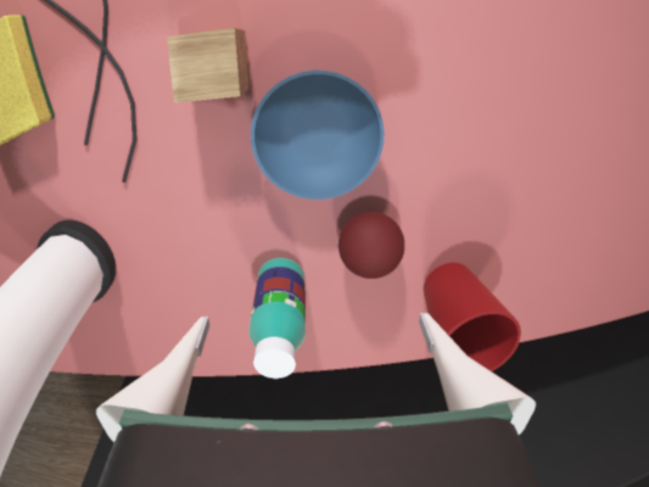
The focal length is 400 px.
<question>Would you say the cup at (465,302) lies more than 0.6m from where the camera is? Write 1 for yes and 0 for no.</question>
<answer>0</answer>
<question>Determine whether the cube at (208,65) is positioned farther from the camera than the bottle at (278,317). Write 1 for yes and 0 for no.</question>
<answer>0</answer>
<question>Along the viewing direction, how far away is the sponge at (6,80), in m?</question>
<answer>0.246m</answer>
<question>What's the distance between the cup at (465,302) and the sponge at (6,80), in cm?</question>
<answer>43.5cm</answer>
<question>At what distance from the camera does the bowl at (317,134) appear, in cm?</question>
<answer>31.5cm</answer>
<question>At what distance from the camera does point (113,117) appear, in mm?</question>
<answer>300mm</answer>
